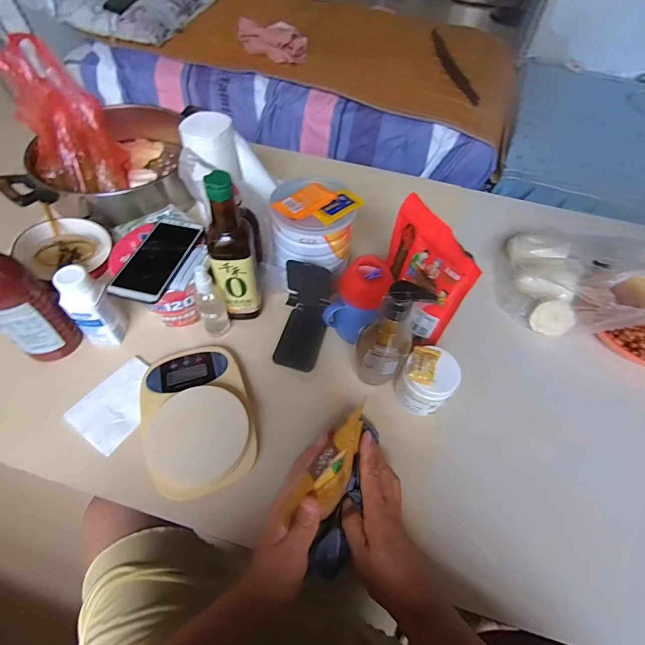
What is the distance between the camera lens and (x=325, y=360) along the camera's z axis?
0.592 meters

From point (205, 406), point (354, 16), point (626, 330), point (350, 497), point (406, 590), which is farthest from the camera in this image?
point (354, 16)

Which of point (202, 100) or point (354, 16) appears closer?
point (202, 100)

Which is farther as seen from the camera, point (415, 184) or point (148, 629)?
point (415, 184)

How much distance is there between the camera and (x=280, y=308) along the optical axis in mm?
635

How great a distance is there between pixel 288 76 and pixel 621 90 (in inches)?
44.12

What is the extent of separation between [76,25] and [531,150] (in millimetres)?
1646

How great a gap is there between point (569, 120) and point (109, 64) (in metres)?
1.561

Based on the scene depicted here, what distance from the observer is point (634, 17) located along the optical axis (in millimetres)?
1355

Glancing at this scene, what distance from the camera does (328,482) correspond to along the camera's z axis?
372 mm

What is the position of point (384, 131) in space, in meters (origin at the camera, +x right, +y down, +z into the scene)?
(0.203, -0.623, 1.224)

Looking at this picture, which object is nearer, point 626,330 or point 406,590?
point 406,590

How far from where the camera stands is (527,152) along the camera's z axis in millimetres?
1179

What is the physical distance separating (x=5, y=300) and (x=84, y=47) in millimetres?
1439

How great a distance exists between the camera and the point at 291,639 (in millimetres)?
559

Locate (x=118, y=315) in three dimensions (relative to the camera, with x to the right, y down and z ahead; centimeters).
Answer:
(-30.6, -1.1, 56.3)

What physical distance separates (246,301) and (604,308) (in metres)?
0.524

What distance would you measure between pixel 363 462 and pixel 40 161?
79.8 cm

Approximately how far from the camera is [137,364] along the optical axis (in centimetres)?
56.7

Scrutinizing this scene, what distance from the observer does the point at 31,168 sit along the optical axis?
2.301 feet

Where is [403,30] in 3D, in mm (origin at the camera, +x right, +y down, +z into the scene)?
(322, -1161, 1498)

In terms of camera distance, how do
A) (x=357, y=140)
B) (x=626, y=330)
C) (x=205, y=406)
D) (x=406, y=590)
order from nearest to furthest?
1. (x=406, y=590)
2. (x=205, y=406)
3. (x=626, y=330)
4. (x=357, y=140)

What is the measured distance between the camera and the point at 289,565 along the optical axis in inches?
13.55
